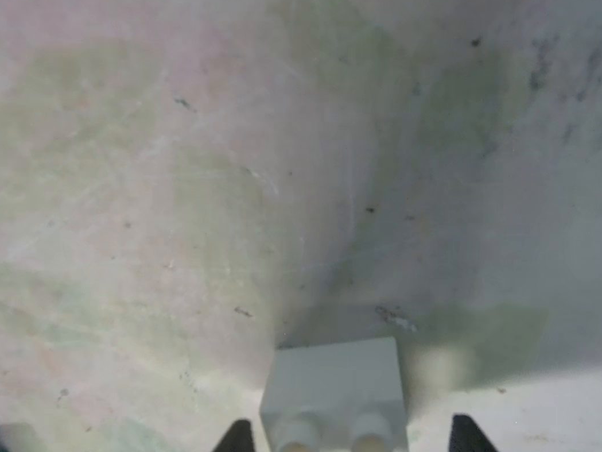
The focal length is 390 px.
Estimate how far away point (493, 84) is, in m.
0.077
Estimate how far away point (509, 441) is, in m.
0.111
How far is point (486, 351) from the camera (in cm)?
10.0
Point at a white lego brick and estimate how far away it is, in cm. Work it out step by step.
Position in the image: (332, 399)
Opposite edges: (267, 440), (406, 423)
Size in pixels = sqrt((406 - 267)^2 + (440 - 423)^2) = 140 px
Actual size: about 3.1 cm
Depth = focal length * actual size / size in pixels = 390 * 3.1 / 140 = 8.6 cm
